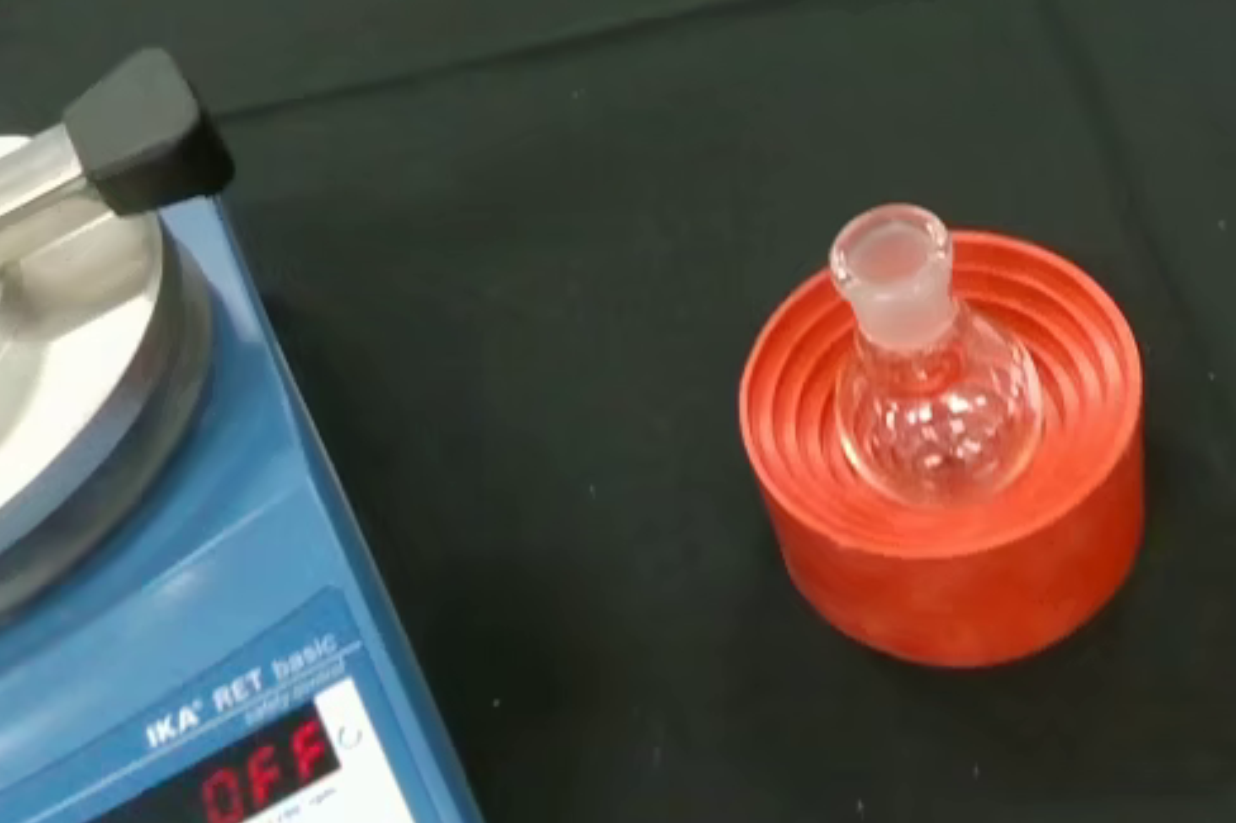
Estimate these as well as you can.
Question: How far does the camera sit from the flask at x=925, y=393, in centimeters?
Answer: 34.8 centimeters

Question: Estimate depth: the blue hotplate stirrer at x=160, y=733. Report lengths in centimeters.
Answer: 33.2 centimeters

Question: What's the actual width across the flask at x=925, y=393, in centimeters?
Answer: 4.2 centimeters

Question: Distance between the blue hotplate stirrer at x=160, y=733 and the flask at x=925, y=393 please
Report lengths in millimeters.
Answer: 180 millimeters

